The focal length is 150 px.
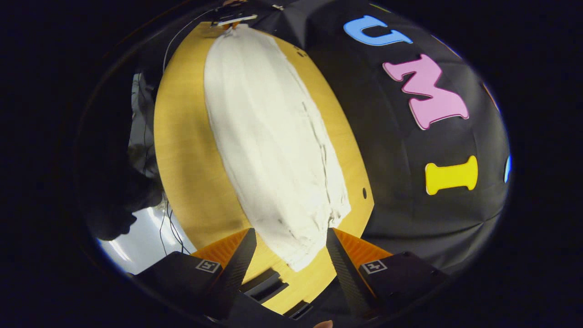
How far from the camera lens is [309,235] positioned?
0.26 metres

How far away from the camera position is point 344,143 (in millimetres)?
573

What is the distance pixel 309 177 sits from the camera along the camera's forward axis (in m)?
0.31

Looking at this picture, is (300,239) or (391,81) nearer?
(300,239)

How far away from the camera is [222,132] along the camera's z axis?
191 mm

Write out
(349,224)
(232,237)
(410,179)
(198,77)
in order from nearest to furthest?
(232,237) → (198,77) → (349,224) → (410,179)

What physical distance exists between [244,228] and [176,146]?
155 millimetres

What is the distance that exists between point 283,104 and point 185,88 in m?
0.23

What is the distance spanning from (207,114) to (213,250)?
0.655 feet

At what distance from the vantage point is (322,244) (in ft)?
0.93

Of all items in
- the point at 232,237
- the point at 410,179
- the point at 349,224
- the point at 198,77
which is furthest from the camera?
the point at 410,179

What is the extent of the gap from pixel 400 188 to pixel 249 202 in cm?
77.3

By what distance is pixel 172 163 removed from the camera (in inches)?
5.19

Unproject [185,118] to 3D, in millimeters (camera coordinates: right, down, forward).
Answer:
(-148, -77, 151)

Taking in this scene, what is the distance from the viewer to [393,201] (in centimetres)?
67.5

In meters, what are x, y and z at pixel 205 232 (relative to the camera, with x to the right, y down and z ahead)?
(-0.106, 0.090, 0.140)

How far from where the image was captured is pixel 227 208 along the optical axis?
0.17 meters

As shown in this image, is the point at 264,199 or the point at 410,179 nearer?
the point at 264,199

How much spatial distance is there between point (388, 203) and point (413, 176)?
0.826 feet

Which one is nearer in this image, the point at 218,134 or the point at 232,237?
the point at 232,237

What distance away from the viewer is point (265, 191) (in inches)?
8.57

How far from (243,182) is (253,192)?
22mm

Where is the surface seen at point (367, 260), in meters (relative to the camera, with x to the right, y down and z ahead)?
(0.051, 0.072, 0.071)
